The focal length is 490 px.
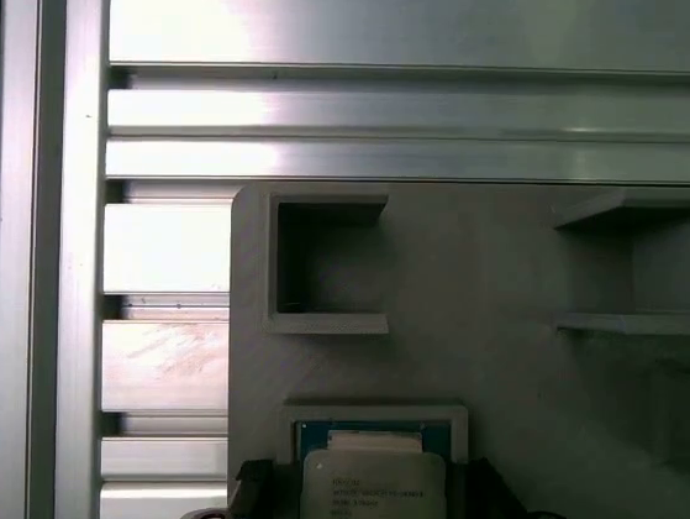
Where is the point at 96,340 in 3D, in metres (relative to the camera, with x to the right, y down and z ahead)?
(-0.085, 0.028, 0.164)

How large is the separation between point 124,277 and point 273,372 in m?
0.061

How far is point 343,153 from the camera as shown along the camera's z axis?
0.171 m

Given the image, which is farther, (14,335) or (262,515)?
(14,335)

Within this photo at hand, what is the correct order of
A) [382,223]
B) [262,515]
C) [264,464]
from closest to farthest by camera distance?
1. [262,515]
2. [264,464]
3. [382,223]

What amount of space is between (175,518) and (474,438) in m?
0.104

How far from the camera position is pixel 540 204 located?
167 millimetres

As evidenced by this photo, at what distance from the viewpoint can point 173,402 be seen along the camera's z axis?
16.4 centimetres

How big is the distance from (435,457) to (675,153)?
13.6cm

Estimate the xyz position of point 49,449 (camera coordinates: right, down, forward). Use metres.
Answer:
(-0.100, 0.064, 0.161)

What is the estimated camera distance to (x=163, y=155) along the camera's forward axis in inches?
6.67

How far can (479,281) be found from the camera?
0.538 feet

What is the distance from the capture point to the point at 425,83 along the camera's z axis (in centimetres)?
17.5

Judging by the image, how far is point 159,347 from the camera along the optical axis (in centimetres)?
16.4

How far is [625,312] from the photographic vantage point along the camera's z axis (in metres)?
0.165

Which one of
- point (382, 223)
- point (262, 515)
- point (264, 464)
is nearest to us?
point (262, 515)

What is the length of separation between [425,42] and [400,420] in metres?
0.129

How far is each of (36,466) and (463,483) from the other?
141mm

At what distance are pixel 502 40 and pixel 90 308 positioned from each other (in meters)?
0.171

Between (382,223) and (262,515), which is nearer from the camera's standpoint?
(262,515)

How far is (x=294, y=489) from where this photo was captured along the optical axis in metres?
0.145

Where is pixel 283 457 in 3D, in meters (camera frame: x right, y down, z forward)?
(-0.019, 0.060, 0.145)
